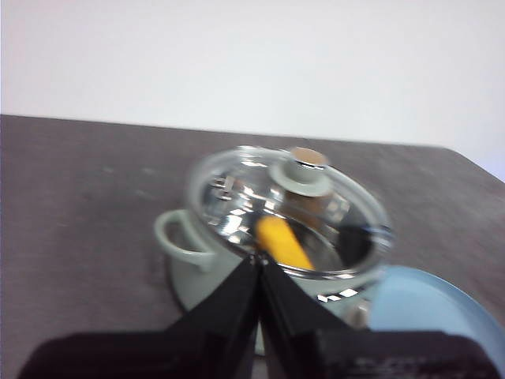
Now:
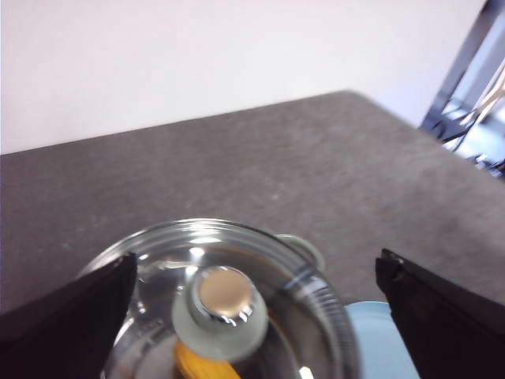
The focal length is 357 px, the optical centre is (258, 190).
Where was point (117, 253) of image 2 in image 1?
[239, 154]
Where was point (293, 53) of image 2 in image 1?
[395, 100]
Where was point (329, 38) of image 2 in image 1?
[431, 94]
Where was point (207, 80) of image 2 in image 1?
[318, 106]
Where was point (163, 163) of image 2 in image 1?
hidden
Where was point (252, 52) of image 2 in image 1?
[359, 91]
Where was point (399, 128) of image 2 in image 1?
[491, 183]
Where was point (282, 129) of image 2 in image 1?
[373, 157]
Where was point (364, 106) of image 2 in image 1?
[457, 161]
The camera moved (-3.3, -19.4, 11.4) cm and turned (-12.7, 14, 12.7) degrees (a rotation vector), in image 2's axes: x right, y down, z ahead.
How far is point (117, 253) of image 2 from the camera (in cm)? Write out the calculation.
In image 1: (239, 154)
Lens distortion: small
Corrected for the turn = (239, 154) rotated by (12.7, -14, -12.7) degrees = (128, 83)
Parallax in y = 83 − 253 = -170 px
Pixels from centre = 83 − 190 = -107 px
Depth = (focal length × move down − pixels from centre × move ahead) ÷ parallax = (357 × (-19.4) − (-107) × 11.4) ÷ (-170) = (-6925.8 − (-1219.8)) ÷ (-170) = -5706 ÷ (-170) = 33.6 cm
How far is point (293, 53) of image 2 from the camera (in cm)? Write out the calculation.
In image 1: (395, 100)
Lens distortion: small
Corrected for the turn = (395, 100) rotated by (12.7, -14, -12.7) degrees = (278, -3)
Parallax in y = -3 − 53 = -56 px
Pixels from centre = -3 − 190 = -193 px
Depth = (focal length × move down − pixels from centre × move ahead) ÷ parallax = (357 × (-19.4) − (-193) × 11.4) ÷ (-56) = (-6925.8 − (-2200.2)) ÷ (-56) = -4725.6 ÷ (-56) = 84.4 cm
